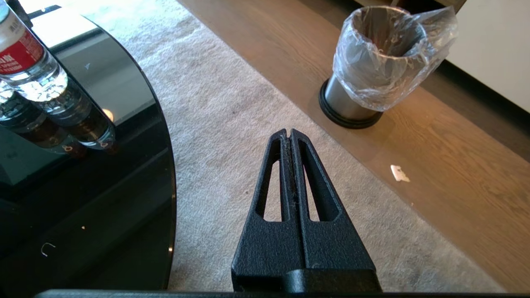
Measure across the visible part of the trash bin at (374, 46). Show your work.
True size ≈ 24.6 cm
Edges: (347, 18), (414, 88)
Apparent size = √((414 − 347)² + (88 − 18)²) = 97 px
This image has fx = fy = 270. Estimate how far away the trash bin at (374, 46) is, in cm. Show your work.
Distance from the camera = focal length × true size / apparent size = 270 × 24.6 / 97 = 68.5 cm
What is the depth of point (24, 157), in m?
0.341
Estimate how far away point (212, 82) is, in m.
0.959
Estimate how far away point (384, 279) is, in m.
0.691
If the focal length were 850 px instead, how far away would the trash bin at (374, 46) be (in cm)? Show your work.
Distance from the camera = focal length × true size / apparent size = 850 × 24.6 / 97 = 215.6 cm
